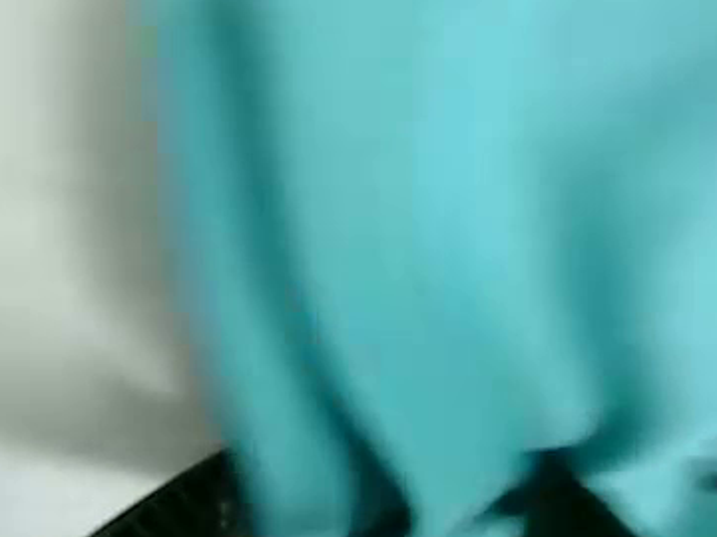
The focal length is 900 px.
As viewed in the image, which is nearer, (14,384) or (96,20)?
(96,20)

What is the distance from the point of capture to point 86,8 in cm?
8.6

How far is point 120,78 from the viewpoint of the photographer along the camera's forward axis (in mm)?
91

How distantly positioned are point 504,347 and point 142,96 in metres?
0.048

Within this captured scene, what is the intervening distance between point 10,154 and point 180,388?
0.038 m

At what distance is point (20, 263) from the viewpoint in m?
0.102

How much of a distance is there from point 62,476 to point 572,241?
77 mm

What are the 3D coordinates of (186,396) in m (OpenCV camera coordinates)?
(-0.023, 0.017, 0.117)

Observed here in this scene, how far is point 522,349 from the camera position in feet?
0.343

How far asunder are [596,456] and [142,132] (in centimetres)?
7.0

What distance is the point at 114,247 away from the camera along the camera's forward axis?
102mm

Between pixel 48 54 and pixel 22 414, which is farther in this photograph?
pixel 22 414

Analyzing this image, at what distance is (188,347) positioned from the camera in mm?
113

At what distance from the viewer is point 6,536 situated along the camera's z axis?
13.0 centimetres

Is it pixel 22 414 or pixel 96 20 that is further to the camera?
pixel 22 414

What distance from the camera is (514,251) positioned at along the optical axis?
9.7cm

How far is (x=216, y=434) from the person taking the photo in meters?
0.120

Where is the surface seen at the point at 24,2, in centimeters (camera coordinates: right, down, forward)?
(-3.1, -2.5, 8.5)

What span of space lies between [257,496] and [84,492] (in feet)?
0.093

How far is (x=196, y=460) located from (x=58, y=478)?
0.020 meters

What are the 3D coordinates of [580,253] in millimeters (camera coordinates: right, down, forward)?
(24, -2, 99)
